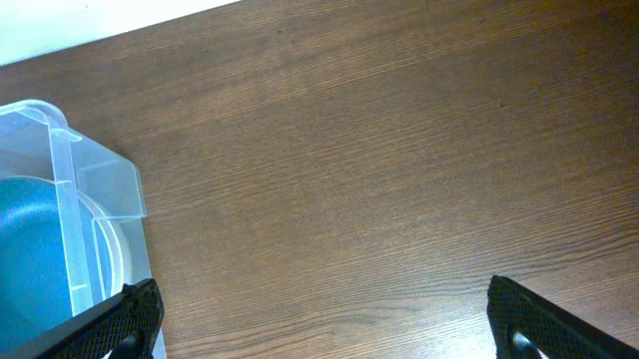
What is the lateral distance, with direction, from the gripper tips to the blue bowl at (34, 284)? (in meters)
Roughly 0.30 m left for the blue bowl at (34, 284).
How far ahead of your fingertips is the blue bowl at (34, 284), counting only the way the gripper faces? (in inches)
Roughly 7 in ahead of the tips.
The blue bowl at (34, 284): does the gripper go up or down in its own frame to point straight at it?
For pointing at the blue bowl at (34, 284), the required vertical shift in the gripper's frame is down.
